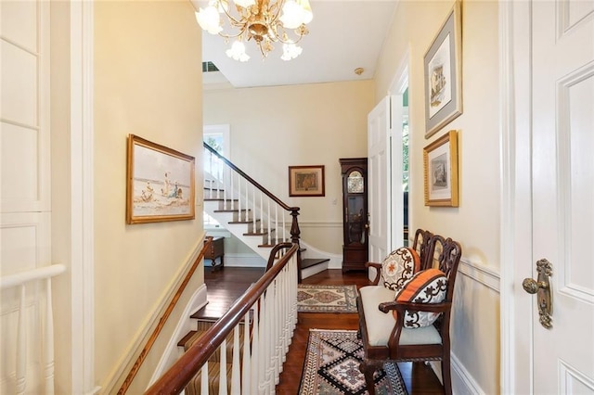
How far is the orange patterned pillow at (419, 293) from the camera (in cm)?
145.3
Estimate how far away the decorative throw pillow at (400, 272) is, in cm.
203.9
